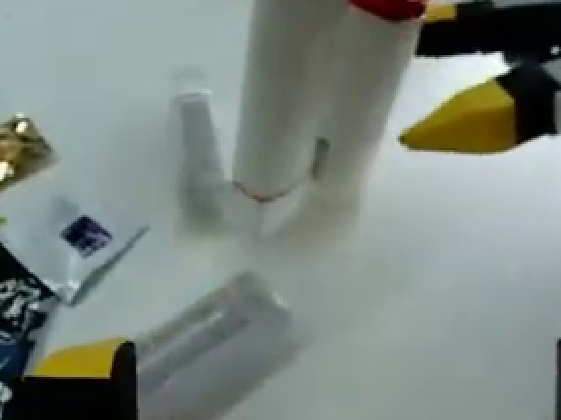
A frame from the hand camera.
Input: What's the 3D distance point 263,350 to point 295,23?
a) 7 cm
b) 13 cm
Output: b
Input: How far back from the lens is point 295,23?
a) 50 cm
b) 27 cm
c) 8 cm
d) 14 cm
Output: d
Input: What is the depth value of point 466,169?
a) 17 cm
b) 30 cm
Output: b
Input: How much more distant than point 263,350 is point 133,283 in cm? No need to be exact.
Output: 3 cm
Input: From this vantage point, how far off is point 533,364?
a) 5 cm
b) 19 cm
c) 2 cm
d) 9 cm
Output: b
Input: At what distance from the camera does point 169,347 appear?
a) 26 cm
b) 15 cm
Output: b
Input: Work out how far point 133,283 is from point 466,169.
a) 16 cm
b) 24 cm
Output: b
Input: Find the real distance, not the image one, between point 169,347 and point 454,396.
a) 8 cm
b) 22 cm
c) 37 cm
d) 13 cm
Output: d
